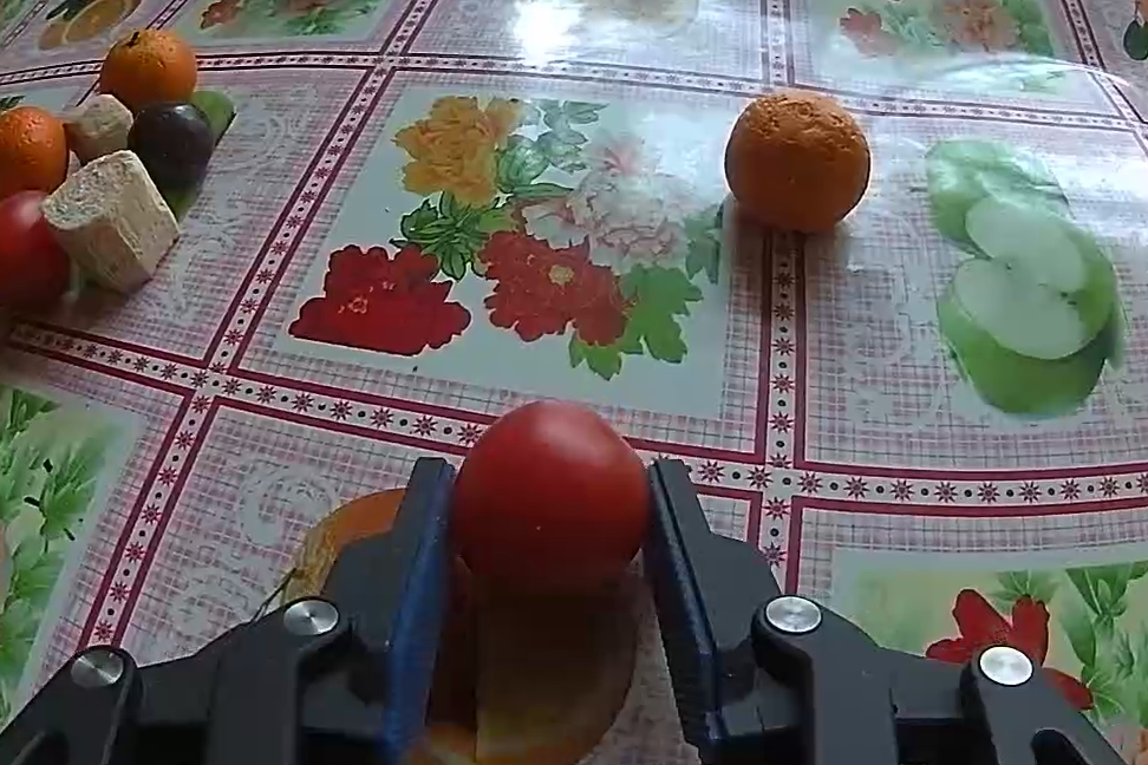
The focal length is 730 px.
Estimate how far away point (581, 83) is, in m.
0.210
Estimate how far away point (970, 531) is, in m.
0.116
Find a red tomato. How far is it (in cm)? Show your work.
Pixel: (552, 495)
Edge pixels: (455, 497), (647, 497)
Apparent span = 647 - 455 = 192 px
Actual span ≈ 2.9 cm
Depth = focal length * actual span / apparent span = 730 * 2.9 / 192 = 11.0 cm
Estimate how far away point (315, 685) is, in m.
0.068
